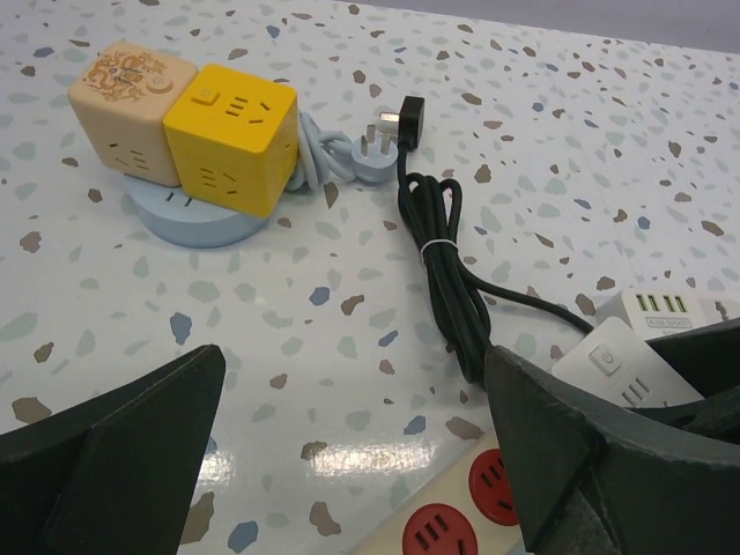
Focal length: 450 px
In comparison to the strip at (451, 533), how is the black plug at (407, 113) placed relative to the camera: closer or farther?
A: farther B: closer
A
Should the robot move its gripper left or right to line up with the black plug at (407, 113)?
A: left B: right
B
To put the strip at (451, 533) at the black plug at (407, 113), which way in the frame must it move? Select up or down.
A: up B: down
A
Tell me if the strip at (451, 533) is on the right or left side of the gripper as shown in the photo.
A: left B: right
B
